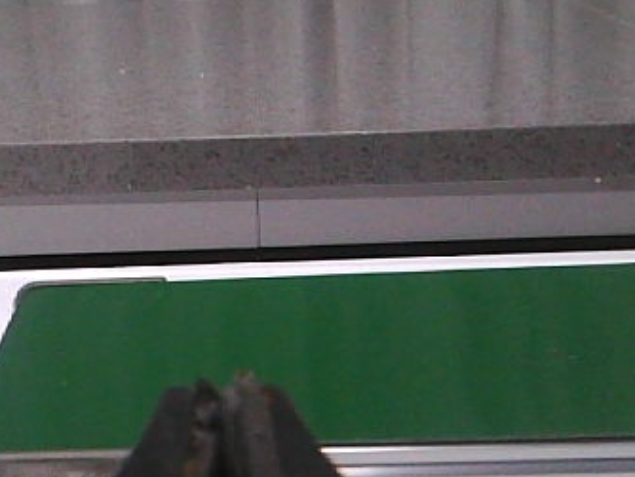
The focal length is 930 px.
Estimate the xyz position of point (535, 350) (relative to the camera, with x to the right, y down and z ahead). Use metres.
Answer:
(0.094, 0.049, 0.420)

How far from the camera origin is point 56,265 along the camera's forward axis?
0.671 metres

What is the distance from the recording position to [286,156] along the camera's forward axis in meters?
0.642

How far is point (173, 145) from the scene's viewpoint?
63.1 centimetres

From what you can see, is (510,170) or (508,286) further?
(510,170)

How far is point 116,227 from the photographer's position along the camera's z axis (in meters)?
0.664

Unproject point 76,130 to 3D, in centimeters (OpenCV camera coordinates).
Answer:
(-17.2, -7.8, 65.5)

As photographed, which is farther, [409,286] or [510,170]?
[510,170]

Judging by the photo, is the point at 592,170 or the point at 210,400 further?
the point at 592,170

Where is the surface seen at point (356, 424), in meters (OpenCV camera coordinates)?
(0.015, 0.073, 0.368)

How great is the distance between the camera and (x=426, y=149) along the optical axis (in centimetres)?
64.8

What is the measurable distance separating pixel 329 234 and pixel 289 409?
1.900 ft

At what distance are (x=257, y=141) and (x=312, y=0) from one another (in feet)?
1.989

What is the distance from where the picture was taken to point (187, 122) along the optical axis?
667mm

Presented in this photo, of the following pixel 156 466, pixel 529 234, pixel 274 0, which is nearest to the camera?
pixel 156 466

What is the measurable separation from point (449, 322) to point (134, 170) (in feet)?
0.925

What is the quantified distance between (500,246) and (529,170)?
6.6 centimetres

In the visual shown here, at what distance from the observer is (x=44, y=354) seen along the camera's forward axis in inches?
16.35

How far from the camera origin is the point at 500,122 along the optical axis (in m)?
0.658

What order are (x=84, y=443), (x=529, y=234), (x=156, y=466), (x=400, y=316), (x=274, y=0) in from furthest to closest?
(x=274, y=0), (x=529, y=234), (x=400, y=316), (x=84, y=443), (x=156, y=466)

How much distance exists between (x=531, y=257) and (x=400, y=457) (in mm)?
351

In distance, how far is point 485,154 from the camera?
2.143ft

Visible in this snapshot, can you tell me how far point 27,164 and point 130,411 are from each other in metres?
0.308
